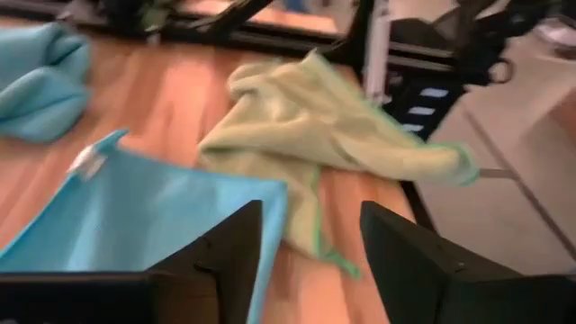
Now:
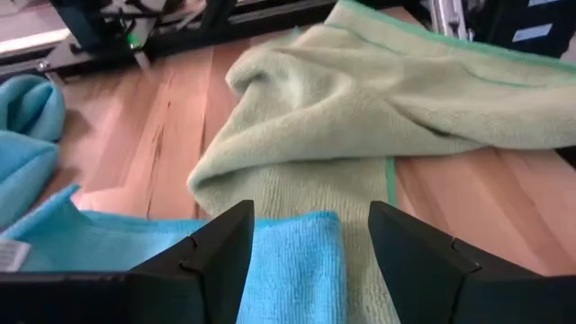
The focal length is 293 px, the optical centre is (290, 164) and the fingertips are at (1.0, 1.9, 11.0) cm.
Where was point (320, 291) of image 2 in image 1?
[271, 220]
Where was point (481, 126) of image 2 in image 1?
[371, 160]
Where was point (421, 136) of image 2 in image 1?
[338, 157]
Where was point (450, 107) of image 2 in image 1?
[357, 145]
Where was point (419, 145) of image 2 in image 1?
[336, 161]
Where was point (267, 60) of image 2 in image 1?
[260, 83]
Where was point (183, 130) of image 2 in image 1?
[188, 108]
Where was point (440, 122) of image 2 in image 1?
[350, 152]
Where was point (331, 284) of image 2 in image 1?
[279, 217]
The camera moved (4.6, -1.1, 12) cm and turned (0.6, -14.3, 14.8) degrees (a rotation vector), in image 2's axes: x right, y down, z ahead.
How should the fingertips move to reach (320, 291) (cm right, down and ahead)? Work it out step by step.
Same point in image 1: (271, 220)
Lens distortion: small
With the camera's turn undone = (271, 220) rotated by (-0.6, 14.3, -14.8) degrees = (360, 218)
Shift in y = 218 - 291 = -73 px
Pixels from centre = 218 - 164 = 54 px
Depth = (focal length * move down - pixels from centre * move ahead) / shift = (293 * (-1.1) - 54 * 12) / (-73) = (-322.3 - 648) / (-73) = -970.3 / (-73) = 13.3 cm
Right of the camera = (x - centre x) * depth / focal length = (320 - 290) * 13.3 / 293 = 1.4 cm
Down from the camera = (y - centre y) * depth / focal length = (291 - 164) * 13.3 / 293 = 5.8 cm
Offset = (right, down, depth) - fingertips = (1.4, 5.8, 13.3) - (1.0, 1.9, 11.0) = (0.4, 3.9, 2.3) cm
Is that point where the fingertips would close? no
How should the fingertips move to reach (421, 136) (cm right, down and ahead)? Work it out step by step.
Same point in image 1: (338, 157)
Lens distortion: small
With the camera's turn undone = (338, 157) rotated by (-0.6, 14.3, -14.8) degrees = (414, 137)
Shift in x = 414 - 421 = -7 px, too small to triangulate
Depth by eye ~ 17.4 cm
Right of the camera = (x - centre x) * depth / focal length = (421 - 290) * 17.4 / 293 = 7.8 cm
Down from the camera = (y - centre y) * depth / focal length = (136 - 164) * 17.4 / 293 = -1.7 cm
Offset = (right, down, depth) - fingertips = (7.8, -1.7, 17.4) - (1.0, 1.9, 11.0) = (6.8, -3.6, 6.4) cm
Is that point where the fingertips would close? no
